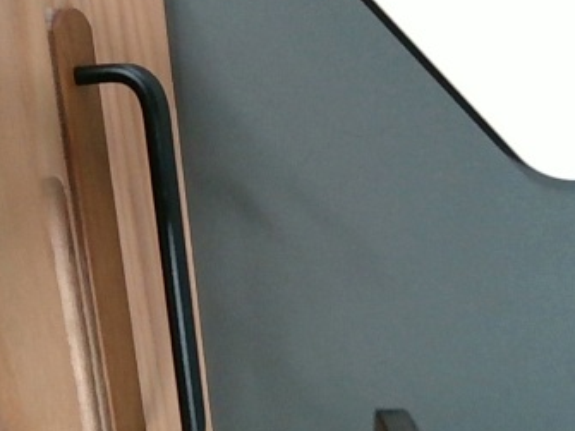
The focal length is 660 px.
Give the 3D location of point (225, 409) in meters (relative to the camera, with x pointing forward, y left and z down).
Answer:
(0.423, 0.040, 0.123)

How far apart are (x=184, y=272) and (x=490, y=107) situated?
182mm

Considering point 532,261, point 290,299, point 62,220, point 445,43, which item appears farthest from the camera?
point 290,299

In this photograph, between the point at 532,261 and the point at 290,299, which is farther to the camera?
the point at 290,299

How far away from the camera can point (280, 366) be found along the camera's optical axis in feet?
1.338

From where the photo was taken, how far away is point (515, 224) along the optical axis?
364mm

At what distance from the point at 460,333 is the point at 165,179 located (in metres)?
0.210

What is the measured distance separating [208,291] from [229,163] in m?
0.081

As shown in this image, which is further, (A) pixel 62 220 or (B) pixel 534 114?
(B) pixel 534 114

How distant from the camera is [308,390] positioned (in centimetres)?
40.9

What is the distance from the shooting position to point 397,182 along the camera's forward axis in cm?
36.8

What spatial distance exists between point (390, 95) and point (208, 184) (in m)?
0.114

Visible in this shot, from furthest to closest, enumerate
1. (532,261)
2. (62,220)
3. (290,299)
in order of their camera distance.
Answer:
(290,299) → (532,261) → (62,220)

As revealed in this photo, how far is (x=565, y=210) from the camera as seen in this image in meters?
0.359

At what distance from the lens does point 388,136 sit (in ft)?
1.189

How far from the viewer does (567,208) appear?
0.358 metres

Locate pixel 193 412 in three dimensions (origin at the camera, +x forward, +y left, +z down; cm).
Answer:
(27.5, 4.0, 8.2)

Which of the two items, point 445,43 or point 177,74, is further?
point 177,74

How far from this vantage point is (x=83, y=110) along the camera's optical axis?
0.818 feet

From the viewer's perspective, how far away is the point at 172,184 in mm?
256

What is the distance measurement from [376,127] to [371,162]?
0.019 m

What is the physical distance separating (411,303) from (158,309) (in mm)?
146

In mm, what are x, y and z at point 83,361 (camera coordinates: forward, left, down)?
(241, 76, 55)
